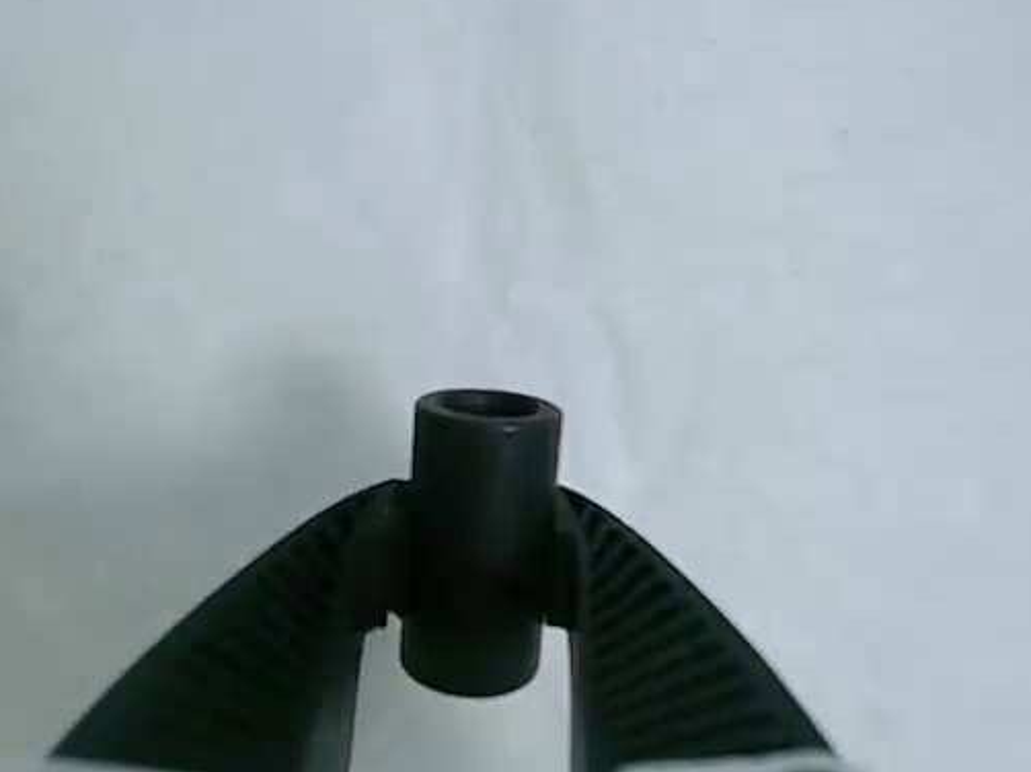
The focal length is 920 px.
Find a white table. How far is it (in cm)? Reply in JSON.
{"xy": [756, 196], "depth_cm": 18.2}
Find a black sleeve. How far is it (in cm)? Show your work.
Location: (483, 532)
Endpoints: (470, 697), (489, 390)
Size in pixels = sqrt((489 - 470)^2 + (697 - 390)^2) = 308 px
Actual size ≈ 4.4 cm
Distance = focal length * actual size / size in pixels = 920 * 4.4 / 308 = 13.1 cm
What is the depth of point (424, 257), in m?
0.18
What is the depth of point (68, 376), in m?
0.18
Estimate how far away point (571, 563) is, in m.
0.12
